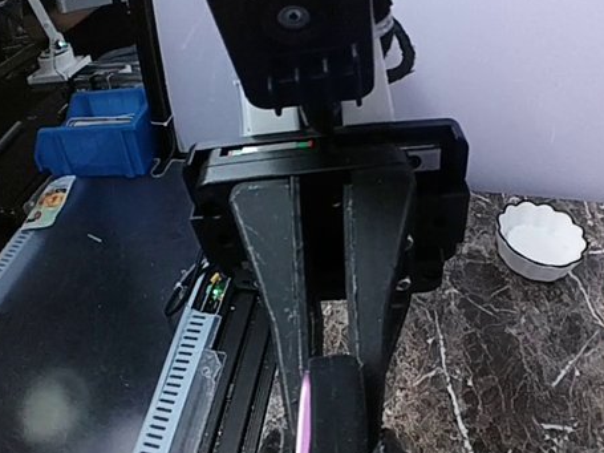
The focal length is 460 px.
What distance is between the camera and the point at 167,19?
2.191 ft

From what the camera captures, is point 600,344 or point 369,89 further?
point 600,344

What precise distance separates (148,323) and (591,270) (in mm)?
621

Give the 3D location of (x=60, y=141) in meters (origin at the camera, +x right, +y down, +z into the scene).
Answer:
(-0.439, -0.150, 0.738)

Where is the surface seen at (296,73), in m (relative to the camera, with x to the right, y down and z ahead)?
(-0.002, -0.038, 0.109)

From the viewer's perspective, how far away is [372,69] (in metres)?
0.109

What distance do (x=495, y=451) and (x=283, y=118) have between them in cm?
40.9

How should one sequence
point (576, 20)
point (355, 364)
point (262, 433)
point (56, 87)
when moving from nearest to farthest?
point (355, 364)
point (262, 433)
point (576, 20)
point (56, 87)

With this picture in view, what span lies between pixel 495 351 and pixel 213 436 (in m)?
0.333

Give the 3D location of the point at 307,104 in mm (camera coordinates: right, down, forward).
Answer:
(1, -33, 119)

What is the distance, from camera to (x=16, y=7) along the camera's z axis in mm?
3233

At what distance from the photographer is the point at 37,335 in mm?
527

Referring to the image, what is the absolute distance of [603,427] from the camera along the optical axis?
1.302ft

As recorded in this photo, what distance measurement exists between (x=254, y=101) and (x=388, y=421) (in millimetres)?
409

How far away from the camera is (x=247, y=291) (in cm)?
57.8

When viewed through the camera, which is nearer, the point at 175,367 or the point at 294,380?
the point at 294,380

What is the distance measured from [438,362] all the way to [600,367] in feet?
0.690

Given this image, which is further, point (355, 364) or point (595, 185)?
point (595, 185)

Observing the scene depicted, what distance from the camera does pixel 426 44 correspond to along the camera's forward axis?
25.03 inches

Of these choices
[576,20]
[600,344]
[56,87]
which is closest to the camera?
[600,344]

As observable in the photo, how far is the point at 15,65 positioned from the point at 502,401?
4372 millimetres

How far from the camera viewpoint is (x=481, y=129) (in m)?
0.712

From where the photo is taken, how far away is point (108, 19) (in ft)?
4.191
